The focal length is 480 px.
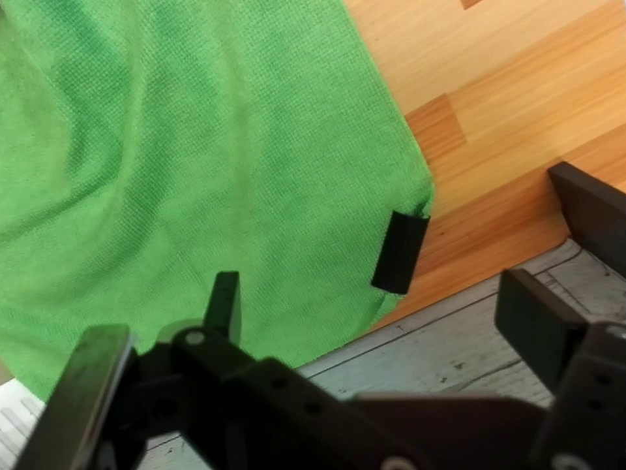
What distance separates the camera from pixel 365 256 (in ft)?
0.95

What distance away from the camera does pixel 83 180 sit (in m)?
0.28

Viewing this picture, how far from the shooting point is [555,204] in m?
0.27

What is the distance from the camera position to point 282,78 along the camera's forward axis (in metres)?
0.25

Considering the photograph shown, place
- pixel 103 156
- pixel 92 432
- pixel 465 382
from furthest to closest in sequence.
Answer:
pixel 103 156, pixel 465 382, pixel 92 432

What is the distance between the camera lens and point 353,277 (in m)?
0.29

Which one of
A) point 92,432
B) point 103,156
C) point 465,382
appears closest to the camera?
point 92,432

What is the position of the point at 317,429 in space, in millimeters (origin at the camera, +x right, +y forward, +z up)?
(1, 78, -32)

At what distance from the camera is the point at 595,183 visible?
23.5 centimetres

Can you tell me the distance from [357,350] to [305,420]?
0.23 m

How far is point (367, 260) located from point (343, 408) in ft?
0.68

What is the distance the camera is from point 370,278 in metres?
0.29

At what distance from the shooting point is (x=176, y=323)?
0.30m

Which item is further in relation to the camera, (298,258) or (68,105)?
(298,258)

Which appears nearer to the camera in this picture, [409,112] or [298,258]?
[409,112]

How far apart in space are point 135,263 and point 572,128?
0.26 metres

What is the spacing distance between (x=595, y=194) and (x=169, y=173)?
220mm

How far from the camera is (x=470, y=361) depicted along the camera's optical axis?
251 millimetres

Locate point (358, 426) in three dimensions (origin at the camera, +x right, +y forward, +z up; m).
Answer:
(0.007, 0.077, -0.031)

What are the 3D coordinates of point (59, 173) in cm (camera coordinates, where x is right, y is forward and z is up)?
(-15.0, 27.7, 3.6)

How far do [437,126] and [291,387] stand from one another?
20.1 centimetres

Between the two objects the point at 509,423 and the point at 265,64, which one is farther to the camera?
the point at 265,64

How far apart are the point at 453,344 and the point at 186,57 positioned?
213 millimetres
